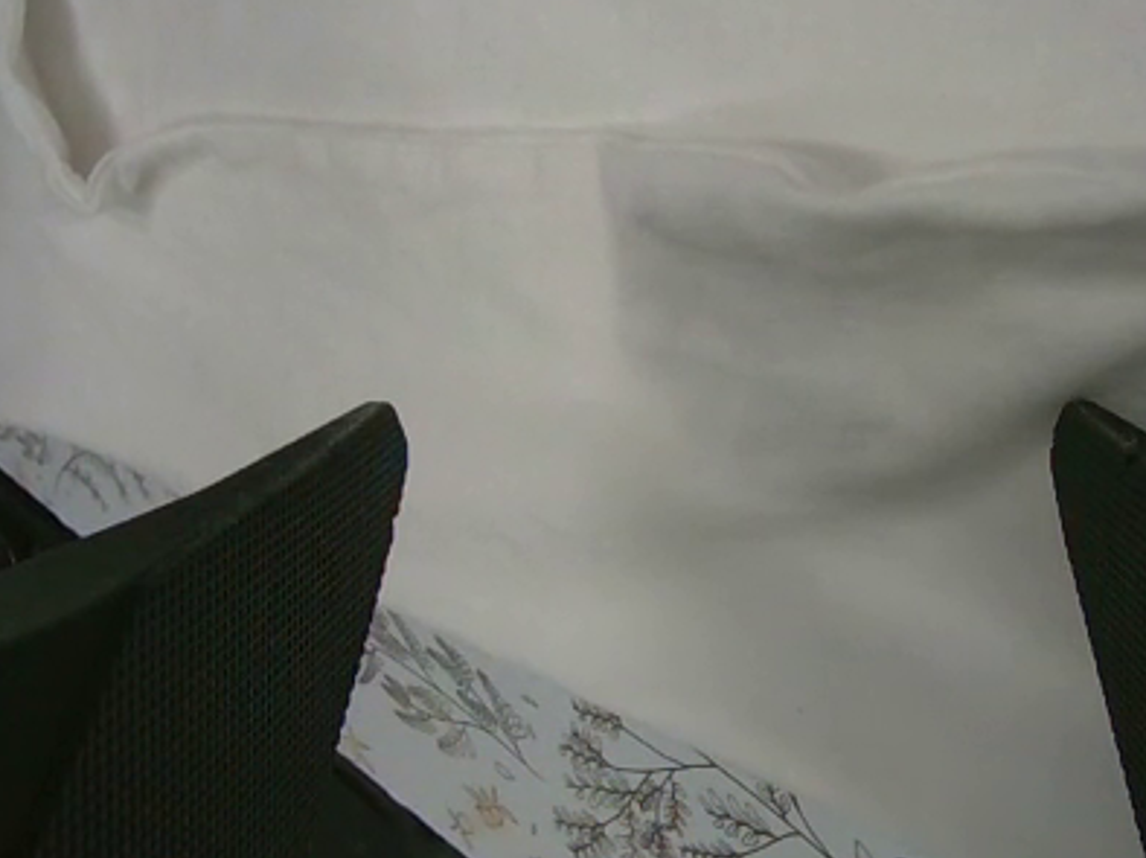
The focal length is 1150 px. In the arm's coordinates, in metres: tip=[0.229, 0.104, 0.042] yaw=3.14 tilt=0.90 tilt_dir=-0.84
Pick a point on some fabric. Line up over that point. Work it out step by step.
Fabric: at (725, 42)
Going straight down, the gripper lands at: (865, 366)
Gap right in the picture ≈ -0.027 m
Gap up in the picture ≈ 0.047 m
Picture right, in the arm's axes = (cos(yaw), sin(yaw)) = (cos(3.14), sin(3.14)) = (-1.000, 0.002)
Picture up, in the arm's axes = (-sin(yaw), cos(yaw)) = (-0.002, -1.000)
Move = gap right × picture right + gap up × picture up = -0.027 × (-1.000, 0.002) + 0.047 × (-0.002, -1.000) = (0.027, -0.047) m
Target = tip + move = (0.229, 0.104) + (0.027, -0.047) = (0.256, 0.057) m
Distance to move = √(0.027² + (-0.047)²) = 0.054 m
Already lined up (within 0.02 m)? 0.054 ≥ 0.02, so no
